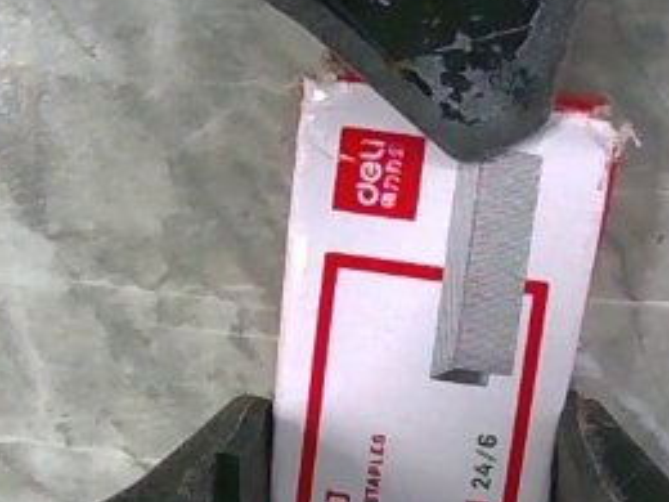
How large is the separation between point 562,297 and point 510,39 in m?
0.03

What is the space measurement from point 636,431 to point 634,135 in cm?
4.0

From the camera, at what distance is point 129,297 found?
155 millimetres

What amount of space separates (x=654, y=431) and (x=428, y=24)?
0.07 metres

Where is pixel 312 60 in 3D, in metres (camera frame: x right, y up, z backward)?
(-0.002, 0.024, -0.146)

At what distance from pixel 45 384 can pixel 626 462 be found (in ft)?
0.27

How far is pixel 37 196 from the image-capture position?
0.15 metres

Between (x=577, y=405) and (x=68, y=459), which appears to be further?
(x=68, y=459)

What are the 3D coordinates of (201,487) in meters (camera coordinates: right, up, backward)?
(-0.013, -0.023, -0.110)

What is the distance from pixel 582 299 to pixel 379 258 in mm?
24

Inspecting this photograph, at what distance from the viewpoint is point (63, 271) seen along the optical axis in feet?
0.51

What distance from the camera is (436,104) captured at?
117 millimetres

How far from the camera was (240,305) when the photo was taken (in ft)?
0.50

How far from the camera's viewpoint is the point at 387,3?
0.11 m

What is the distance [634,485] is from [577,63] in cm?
6.0

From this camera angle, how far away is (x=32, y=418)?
6.26 inches

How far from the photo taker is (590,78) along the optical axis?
0.466 feet

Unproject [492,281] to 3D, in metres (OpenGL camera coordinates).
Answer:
(0.019, -0.004, -0.130)

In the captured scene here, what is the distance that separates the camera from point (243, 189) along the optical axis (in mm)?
150
